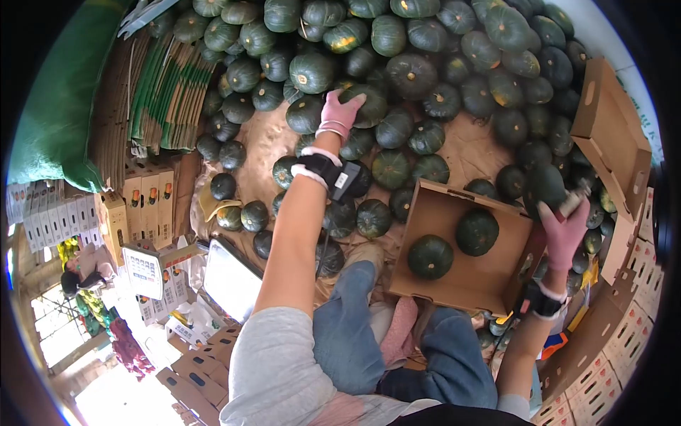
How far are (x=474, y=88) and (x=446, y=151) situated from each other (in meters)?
0.180

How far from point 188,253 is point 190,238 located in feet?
0.698

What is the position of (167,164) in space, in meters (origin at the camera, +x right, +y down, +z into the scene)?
(-0.578, -0.175, 0.567)

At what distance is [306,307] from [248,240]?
1.607 feet

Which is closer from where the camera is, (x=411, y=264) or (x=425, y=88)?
(x=425, y=88)

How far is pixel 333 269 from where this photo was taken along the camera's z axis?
0.573 meters

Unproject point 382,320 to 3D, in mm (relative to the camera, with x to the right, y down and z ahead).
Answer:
(113, 253, 475)

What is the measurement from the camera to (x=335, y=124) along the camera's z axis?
35.1 cm

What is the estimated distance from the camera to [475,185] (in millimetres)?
435

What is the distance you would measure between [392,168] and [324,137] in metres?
0.195

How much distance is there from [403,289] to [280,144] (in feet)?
1.655

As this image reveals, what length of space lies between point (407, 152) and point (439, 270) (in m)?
0.282

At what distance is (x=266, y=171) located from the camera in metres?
0.622

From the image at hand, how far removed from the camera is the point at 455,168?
1.546 feet

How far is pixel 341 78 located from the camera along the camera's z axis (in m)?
0.447

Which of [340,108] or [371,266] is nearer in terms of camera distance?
[340,108]

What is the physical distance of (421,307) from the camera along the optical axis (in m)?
0.564

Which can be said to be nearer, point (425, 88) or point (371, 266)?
point (425, 88)

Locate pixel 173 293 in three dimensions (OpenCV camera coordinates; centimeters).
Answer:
(-83.2, 40.1, 83.1)

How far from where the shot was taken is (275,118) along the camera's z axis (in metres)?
0.579

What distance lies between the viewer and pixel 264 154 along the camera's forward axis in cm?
61.0
